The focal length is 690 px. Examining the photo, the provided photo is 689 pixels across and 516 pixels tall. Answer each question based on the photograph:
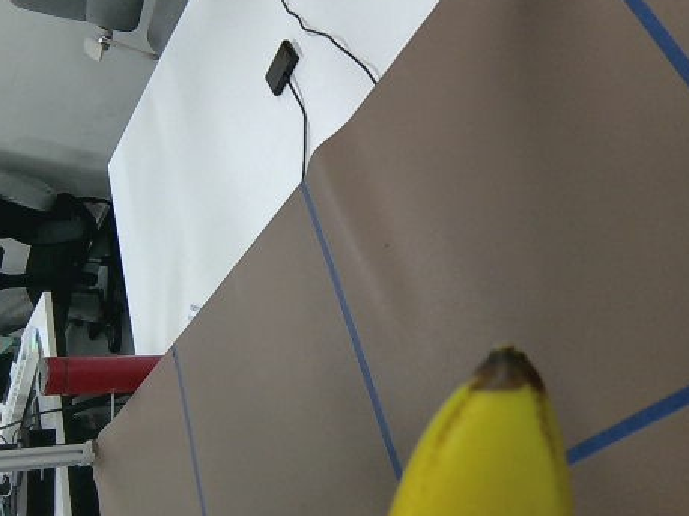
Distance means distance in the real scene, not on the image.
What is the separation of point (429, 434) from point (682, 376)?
325 mm

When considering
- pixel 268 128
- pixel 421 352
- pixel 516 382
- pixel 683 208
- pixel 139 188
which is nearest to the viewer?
pixel 516 382

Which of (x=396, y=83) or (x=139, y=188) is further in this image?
(x=139, y=188)

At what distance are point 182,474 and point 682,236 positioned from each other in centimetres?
79.1

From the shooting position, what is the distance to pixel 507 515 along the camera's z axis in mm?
146

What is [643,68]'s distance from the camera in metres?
0.467

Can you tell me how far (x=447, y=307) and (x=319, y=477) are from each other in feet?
0.854

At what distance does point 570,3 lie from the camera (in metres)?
0.518

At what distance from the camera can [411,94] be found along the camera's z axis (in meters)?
0.661

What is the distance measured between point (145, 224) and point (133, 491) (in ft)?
1.858

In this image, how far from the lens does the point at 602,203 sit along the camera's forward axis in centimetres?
48.7

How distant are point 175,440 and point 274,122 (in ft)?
1.639

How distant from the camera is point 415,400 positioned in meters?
0.629

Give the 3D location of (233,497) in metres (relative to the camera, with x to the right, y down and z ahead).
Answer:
(-0.139, 0.301, 0.887)

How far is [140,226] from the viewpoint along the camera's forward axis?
1.510 meters

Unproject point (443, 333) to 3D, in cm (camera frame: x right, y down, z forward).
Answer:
(8.6, 6.6, 60.7)

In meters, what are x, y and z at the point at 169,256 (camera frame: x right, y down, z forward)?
(-0.342, -0.003, 1.372)

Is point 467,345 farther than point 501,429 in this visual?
Yes

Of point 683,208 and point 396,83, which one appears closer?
point 683,208

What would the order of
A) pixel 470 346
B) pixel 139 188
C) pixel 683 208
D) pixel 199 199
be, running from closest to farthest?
pixel 683 208
pixel 470 346
pixel 199 199
pixel 139 188

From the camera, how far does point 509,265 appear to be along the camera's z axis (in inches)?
21.75

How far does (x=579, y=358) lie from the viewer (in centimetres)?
49.5

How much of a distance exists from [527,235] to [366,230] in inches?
8.04
